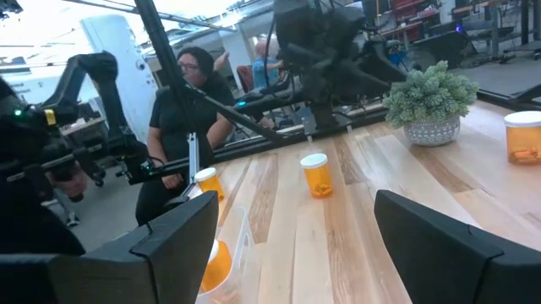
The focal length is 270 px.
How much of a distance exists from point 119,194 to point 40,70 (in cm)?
239.9

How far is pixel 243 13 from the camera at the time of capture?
4344mm

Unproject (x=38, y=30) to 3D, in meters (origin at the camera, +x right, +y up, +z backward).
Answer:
(-3.364, 1.781, -3.921)

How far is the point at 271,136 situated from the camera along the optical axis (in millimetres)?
781

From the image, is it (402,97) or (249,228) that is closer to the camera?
(249,228)

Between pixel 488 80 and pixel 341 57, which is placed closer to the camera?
pixel 341 57

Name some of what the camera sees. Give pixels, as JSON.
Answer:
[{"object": "person", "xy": [181, 127]}]

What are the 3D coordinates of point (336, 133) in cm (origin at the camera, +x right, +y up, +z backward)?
(17.2, 5.5, -73.6)

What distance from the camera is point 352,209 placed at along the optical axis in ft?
1.335

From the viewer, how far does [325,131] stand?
726 mm

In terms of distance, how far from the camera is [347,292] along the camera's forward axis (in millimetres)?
283

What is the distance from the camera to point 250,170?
68.4 cm

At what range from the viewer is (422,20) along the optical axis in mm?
4135

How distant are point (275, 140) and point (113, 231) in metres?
2.482

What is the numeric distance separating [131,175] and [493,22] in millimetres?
4690

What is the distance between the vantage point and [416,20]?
13.603 feet

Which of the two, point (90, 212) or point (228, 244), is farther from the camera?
point (90, 212)

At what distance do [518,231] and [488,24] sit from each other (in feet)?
15.312
